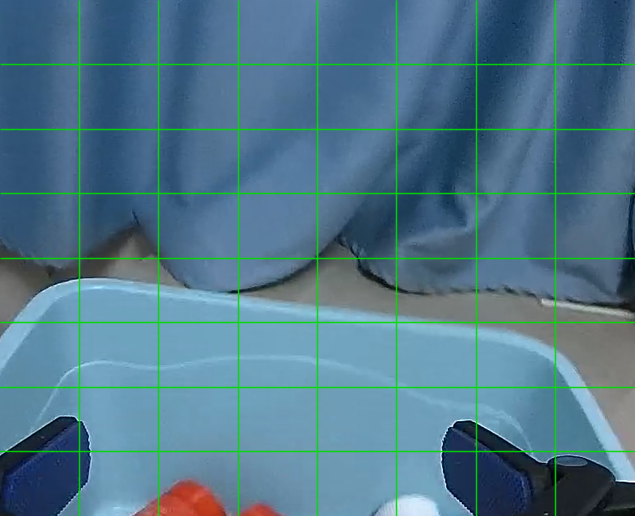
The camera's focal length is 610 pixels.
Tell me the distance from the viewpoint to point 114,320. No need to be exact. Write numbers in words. thirty-five centimetres
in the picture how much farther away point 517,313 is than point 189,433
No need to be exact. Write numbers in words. forty-two centimetres
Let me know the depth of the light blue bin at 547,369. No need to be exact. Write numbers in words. thirty-five centimetres
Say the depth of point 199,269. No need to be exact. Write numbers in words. seventy-three centimetres
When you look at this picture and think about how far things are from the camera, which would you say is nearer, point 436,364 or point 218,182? point 436,364
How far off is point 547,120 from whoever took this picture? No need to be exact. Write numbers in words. seventy-seven centimetres
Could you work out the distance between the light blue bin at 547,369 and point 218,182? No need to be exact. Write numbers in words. fifty-one centimetres
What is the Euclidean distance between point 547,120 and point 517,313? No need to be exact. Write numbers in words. twenty-six centimetres
